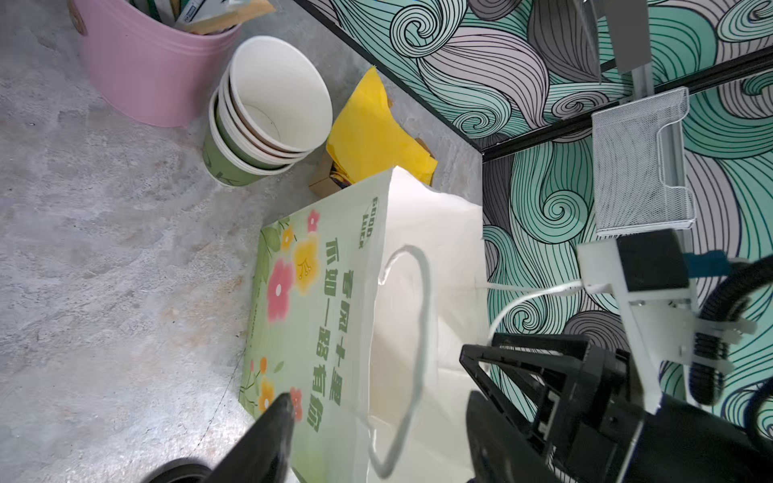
whats the distance gripper tips -> the bag at (336, 331)
Use inches. 3.2 inches.
